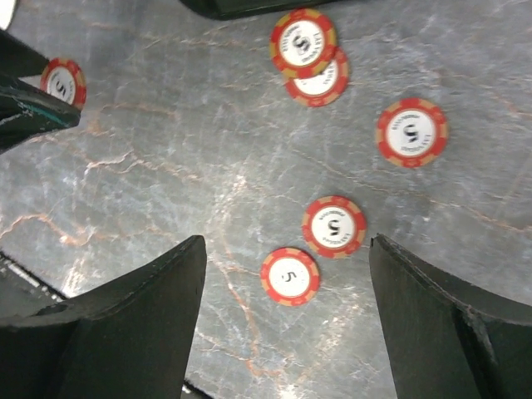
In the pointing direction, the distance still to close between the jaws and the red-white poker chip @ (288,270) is 0.03 metres.
